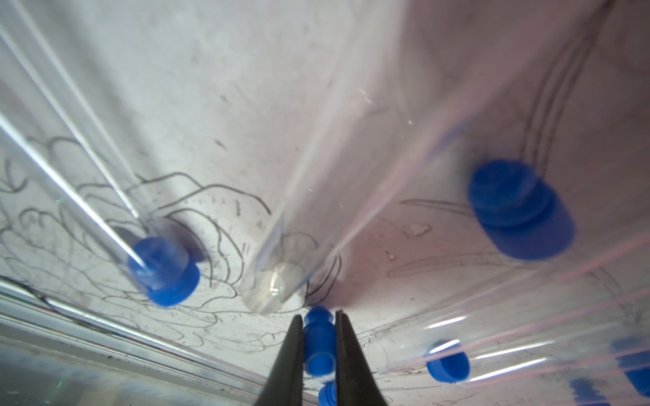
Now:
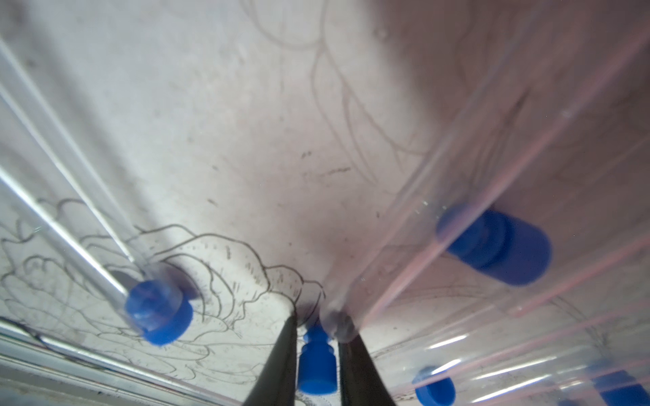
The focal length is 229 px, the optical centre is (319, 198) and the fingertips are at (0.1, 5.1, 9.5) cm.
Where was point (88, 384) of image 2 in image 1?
[97, 348]
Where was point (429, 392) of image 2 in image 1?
[442, 365]
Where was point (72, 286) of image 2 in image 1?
[72, 244]
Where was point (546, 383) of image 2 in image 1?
[562, 362]
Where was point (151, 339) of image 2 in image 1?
[156, 302]
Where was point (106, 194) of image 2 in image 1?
[101, 133]
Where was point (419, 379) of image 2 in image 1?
[432, 352]
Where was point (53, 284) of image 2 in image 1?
[52, 241]
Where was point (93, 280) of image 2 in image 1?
[95, 237]
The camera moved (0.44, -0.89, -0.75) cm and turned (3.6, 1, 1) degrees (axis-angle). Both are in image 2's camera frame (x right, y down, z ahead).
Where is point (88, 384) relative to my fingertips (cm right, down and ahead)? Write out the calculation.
Same point in image 1: (97, 348)
Lens distortion: small
With the camera's turn undone = (97, 348) rotated by (-3.6, -1, -1) degrees = (82, 377)
Shift in y = 377 - 384 = -7 px, too small to triangulate
Depth by eye ~ 14.8 cm
Right of the camera ~ -15.0 cm
Down from the camera ~ 11.2 cm
Offset = (right, down, depth) - fingertips = (-15.0, 11.2, 14.8) - (0.1, 5.1, 9.5) = (-15.1, 6.1, 5.3) cm
Between the fingers? no
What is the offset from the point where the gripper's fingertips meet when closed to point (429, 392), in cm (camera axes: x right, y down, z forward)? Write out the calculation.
Same point in image 1: (442, 365)
Lens distortion: small
With the camera's turn undone = (442, 365) rotated by (-3.6, -1, -1) degrees = (446, 384)
Shift in x = 446 - 429 = 17 px
Pixels from centre = 446 - 319 = 127 px
Depth = (focal length * move right - pixels from centre * move ahead) / shift = (229 * 0.44 - 127 * (-0.75)) / 17 = (100.76 - (-95.25)) / 17 = 196.01 / 17 = 11.5 cm
Right of the camera ~ 5.5 cm
Down from the camera ~ 9.1 cm
Offset = (right, down, depth) - fingertips = (5.5, 9.1, 11.5) - (0.1, 5.1, 9.5) = (5.4, 4.0, 2.0) cm
Between the fingers? no
